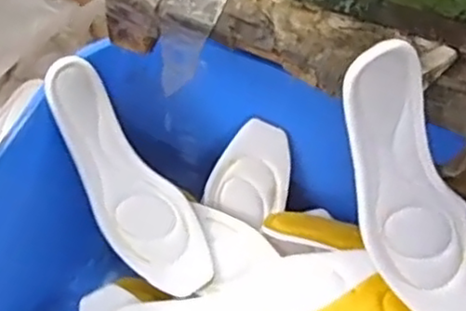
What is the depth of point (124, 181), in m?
0.613
